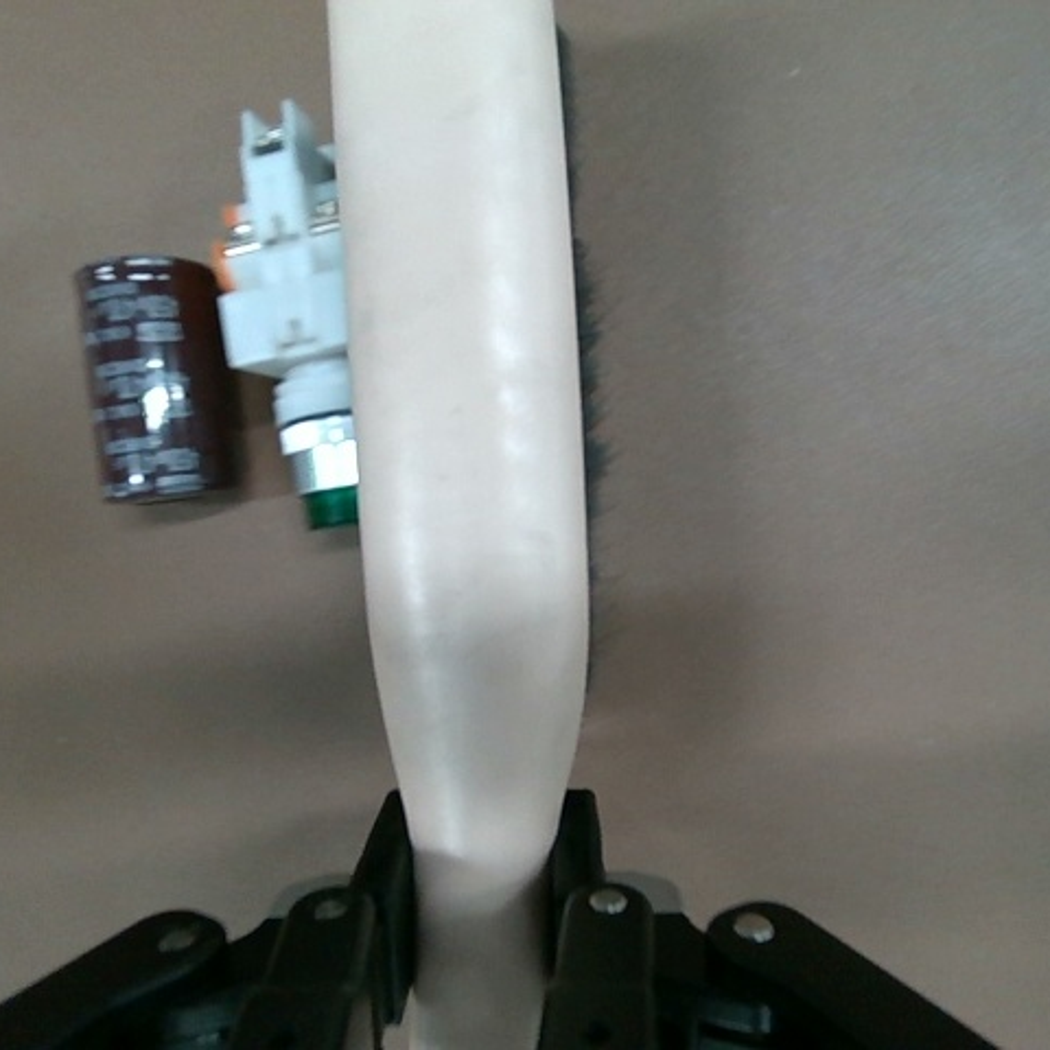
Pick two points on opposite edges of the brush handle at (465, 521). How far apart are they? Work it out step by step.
True size ≈ 3.6 cm
Endpoints: (361, 528), (586, 514)
Apparent size = √((586 - 361)² + (528 - 514)²) = 225 px
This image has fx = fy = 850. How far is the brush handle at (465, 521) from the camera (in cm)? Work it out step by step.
Distance from the camera = focal length · true size / apparent size = 850 · 3.6 / 225 = 13.6 cm
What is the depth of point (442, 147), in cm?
12.5
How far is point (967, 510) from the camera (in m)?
0.165
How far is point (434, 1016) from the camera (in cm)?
13.5
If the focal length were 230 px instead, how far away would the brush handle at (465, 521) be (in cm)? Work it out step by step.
Distance from the camera = focal length · true size / apparent size = 230 · 3.6 / 225 = 3.7 cm
